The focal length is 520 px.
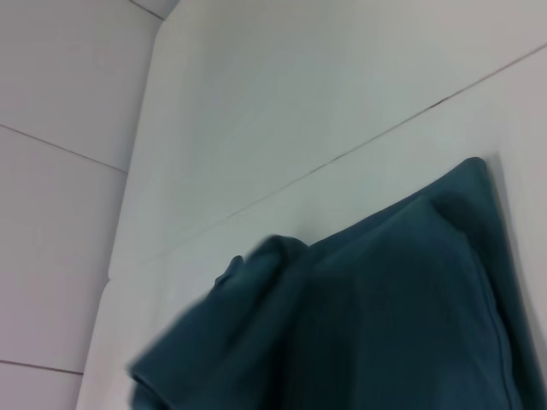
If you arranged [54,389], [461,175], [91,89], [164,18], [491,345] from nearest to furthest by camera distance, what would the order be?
[491,345]
[461,175]
[54,389]
[91,89]
[164,18]

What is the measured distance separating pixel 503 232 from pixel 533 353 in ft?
0.240

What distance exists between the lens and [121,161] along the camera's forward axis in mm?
1005

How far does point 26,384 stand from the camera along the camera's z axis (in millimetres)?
821

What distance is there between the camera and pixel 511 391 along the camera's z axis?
0.281m

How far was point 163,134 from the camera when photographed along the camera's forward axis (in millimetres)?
904

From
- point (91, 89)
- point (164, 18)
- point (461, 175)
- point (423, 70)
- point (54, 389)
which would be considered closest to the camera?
point (461, 175)

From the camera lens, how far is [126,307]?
790 mm

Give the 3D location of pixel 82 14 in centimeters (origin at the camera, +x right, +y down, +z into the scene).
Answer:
(-38.0, -37.2, 101.3)

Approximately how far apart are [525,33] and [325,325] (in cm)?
25.1

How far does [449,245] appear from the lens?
0.337 metres

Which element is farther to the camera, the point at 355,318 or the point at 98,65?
the point at 98,65

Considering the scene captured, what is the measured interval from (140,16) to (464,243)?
38.16 inches

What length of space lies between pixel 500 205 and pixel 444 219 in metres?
0.037

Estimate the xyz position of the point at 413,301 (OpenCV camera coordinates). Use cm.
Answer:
(9.0, 6.4, 34.8)

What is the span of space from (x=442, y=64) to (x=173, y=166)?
19.89 inches

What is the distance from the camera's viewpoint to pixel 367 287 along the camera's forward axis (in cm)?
38.2

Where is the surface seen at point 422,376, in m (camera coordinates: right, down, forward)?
(0.090, 0.106, 0.328)

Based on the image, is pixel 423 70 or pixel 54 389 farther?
pixel 54 389

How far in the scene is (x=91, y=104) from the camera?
99.0 centimetres

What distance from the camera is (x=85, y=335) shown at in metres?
0.892

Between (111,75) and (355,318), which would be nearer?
(355,318)

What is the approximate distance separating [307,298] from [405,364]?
96 mm
